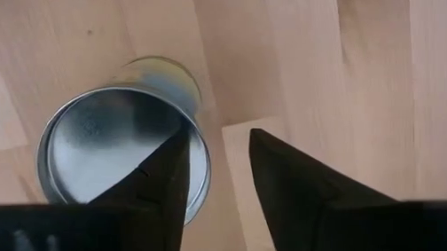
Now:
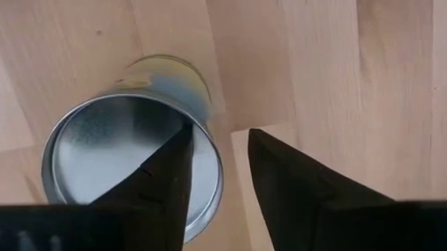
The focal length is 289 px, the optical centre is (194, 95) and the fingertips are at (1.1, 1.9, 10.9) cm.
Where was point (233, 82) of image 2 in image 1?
[222, 79]
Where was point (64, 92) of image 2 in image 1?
[57, 92]
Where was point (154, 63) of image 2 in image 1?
[146, 63]
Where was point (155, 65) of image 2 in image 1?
[147, 64]
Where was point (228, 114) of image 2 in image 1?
[218, 109]
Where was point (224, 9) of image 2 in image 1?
[211, 7]
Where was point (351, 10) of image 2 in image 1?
[332, 5]
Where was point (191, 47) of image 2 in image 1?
[180, 45]
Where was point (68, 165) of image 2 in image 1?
[65, 163]
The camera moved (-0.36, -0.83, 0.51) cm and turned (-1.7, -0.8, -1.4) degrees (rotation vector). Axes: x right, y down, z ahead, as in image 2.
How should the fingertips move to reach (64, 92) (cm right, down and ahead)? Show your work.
In image 1: (57, 92)
Lens distortion: small
Without the rotation = (57, 92) rotated by (1.7, 0.8, 1.4) degrees = (62, 80)
Disparity in y = 80 - 92 = -12 px
Pixels from centre = 80 - 95 = -15 px
Depth = (focal length * move down - pixels from centre * move ahead) / disparity = (289 * (-0.83) - (-15) * 0.51) / (-12) = (-239.87 - (-7.65)) / (-12) = -232.22 / (-12) = 19.4 cm
Right of the camera = (x - centre x) * depth / focal length = (64 - 194) * 19.4 / 289 = -8.7 cm
Down from the camera = (y - centre y) * depth / focal length = (92 - 95) * 19.4 / 289 = -0.2 cm
From the fingertips = (right, down, depth) - fingertips = (-8.7, -0.2, 19.4) - (1.1, 1.9, 10.9) = (-9.8, -2.1, 8.5) cm
Between the fingers? no
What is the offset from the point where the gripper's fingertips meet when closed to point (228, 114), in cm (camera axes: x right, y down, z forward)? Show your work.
In image 1: (218, 109)
Lens distortion: small
Without the rotation = (218, 109) rotated by (1.7, 0.8, 1.4) degrees = (222, 101)
Disparity in y = 101 - 114 = -13 px
Pixels from centre = 101 - 95 = 6 px
Depth = (focal length * move down - pixels from centre * move ahead) / disparity = (289 * (-0.83) - 6 * 0.51) / (-13) = (-239.87 - 3.06) / (-13) = -242.93 / (-13) = 18.7 cm
Right of the camera = (x - centre x) * depth / focal length = (228 - 194) * 18.7 / 289 = 2.2 cm
Down from the camera = (y - centre y) * depth / focal length = (114 - 95) * 18.7 / 289 = 1.2 cm
From the fingertips = (right, down, depth) - fingertips = (2.2, 1.2, 18.7) - (1.1, 1.9, 10.9) = (1.1, -0.7, 7.8) cm
Between the fingers? no
